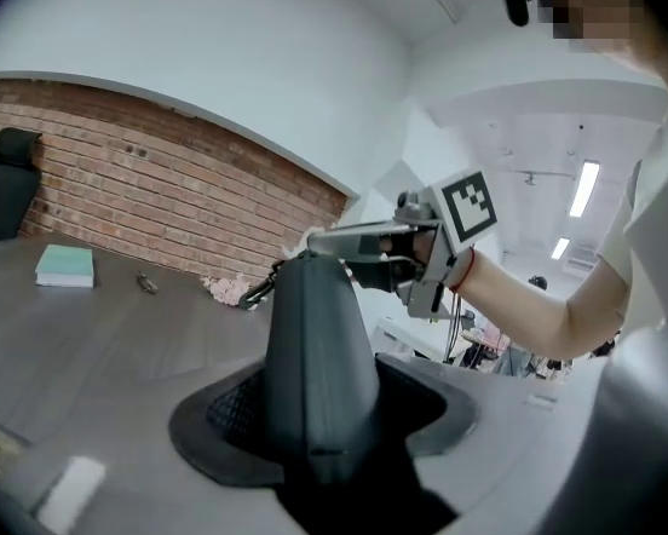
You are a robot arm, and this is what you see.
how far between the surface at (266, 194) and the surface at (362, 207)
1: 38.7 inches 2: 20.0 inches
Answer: 2
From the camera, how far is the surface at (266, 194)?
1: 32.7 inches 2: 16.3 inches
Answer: 1
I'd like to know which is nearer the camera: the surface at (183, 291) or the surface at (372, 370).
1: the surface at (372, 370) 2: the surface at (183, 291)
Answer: 1
